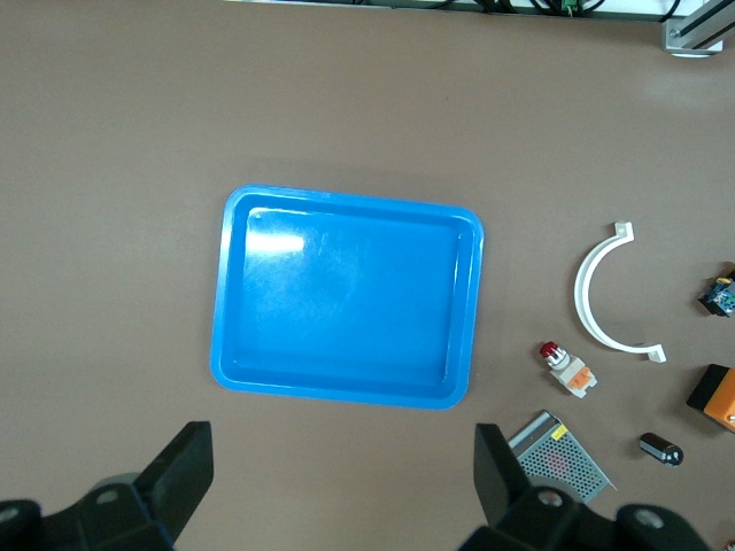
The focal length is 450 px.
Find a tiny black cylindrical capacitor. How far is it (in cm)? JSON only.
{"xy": [667, 452], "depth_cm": 57.8}
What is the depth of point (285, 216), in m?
0.592
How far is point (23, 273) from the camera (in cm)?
58.0
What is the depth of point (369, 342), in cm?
60.3
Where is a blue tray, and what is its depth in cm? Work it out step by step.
Pixel: (346, 301)
Edge pixels: (217, 284), (474, 311)
Size in the image = √((474 − 217)² + (311 − 284)²) = 258 px
Real size ≈ 33.2 cm
Distance from the camera = focal length × real size ÷ size in the image = 450 × 33.2 ÷ 258 = 57.9 cm
